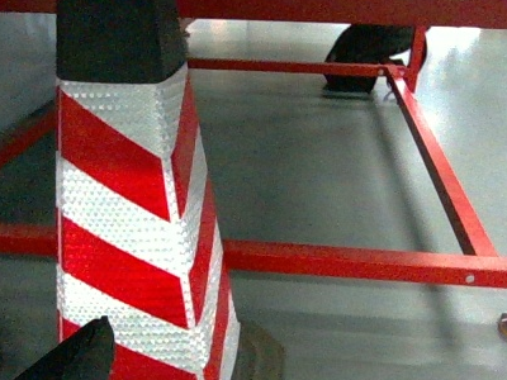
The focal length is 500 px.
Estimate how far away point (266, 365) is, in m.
0.798
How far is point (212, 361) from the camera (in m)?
0.611
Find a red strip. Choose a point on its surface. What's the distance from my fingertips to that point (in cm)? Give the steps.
Where the fingertips would meet: pixel (304, 330), depth ≈ 10.1 cm
Red strip: pixel (91, 143), depth ≈ 48.1 cm
Ahead = object depth - fingertip depth = 48.1 - 10.1 = 38.0 cm
Right of the fingertips ≈ -17.1 cm
Down from the fingertips ≈ -9.4 cm
Distance = √(ahead² + right² + down²) = √(38.0² + (-17.1)² + (-9.4)²) = 42.7 cm
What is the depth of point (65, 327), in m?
0.568
